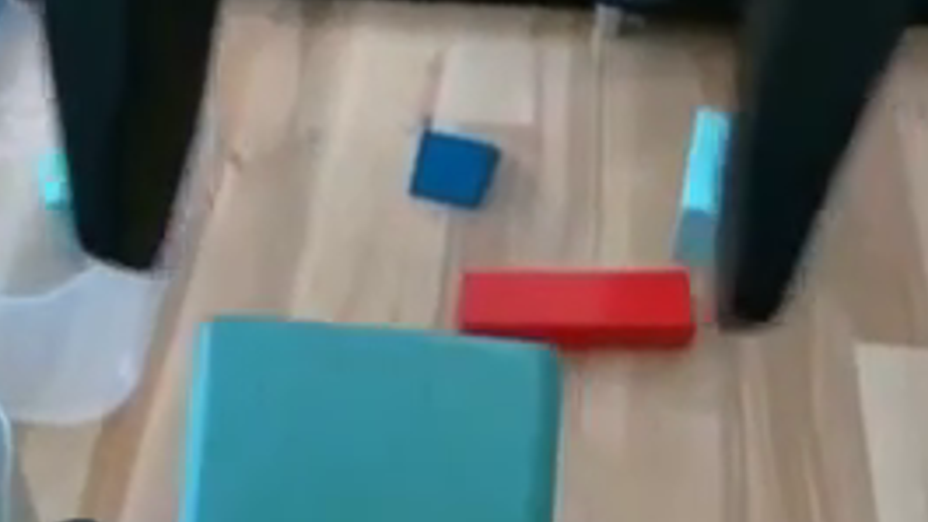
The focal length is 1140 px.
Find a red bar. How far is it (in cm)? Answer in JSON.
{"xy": [558, 306], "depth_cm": 43.4}
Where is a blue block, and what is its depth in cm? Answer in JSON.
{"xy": [369, 429], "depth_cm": 9.2}
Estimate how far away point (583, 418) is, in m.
0.422
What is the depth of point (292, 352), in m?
0.093
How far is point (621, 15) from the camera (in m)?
0.550
